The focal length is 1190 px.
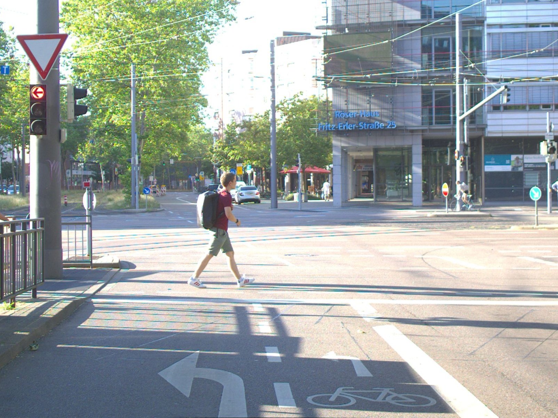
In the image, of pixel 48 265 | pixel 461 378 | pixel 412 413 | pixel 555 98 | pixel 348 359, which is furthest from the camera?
pixel 555 98

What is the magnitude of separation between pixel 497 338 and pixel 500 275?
8.87m

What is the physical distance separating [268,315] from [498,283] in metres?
6.49

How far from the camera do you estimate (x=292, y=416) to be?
7.84 metres

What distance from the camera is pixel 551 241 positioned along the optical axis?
31.2m

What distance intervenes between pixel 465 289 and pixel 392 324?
475 centimetres

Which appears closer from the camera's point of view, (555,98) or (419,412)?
(419,412)

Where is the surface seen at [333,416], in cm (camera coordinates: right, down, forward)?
(36, 136, 787)

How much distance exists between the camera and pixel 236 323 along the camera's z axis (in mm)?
13114

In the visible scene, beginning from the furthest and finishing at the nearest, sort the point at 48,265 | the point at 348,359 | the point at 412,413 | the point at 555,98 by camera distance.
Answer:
the point at 555,98
the point at 48,265
the point at 348,359
the point at 412,413

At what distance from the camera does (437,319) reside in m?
13.7

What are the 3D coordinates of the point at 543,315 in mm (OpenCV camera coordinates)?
(3182, 1280, 14459)

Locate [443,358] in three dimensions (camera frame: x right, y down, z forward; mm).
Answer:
(1480, 1336, 10770)

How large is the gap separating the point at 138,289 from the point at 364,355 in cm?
721

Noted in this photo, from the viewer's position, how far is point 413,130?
75.3 m

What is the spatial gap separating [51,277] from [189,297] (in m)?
1.91

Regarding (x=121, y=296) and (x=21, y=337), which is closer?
(x=21, y=337)

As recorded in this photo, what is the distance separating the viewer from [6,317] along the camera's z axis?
41.4 feet

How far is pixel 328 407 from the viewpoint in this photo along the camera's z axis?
816cm

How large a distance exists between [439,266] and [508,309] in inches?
305

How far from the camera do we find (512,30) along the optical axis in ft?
237

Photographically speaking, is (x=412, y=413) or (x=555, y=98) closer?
(x=412, y=413)

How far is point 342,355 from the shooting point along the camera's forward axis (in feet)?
35.3
